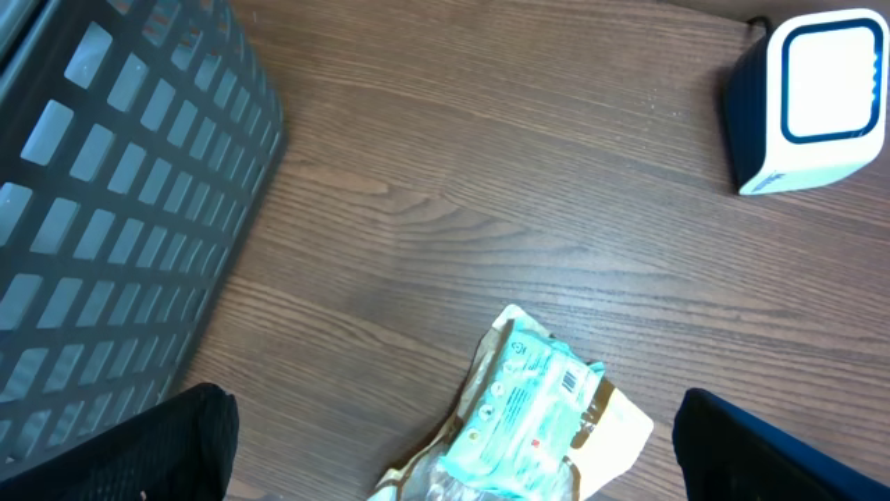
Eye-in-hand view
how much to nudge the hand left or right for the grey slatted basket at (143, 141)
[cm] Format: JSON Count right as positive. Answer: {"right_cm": -15.7}
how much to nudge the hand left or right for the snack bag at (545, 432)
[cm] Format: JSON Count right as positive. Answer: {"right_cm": 7.3}
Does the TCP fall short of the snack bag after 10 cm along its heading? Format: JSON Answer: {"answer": true}
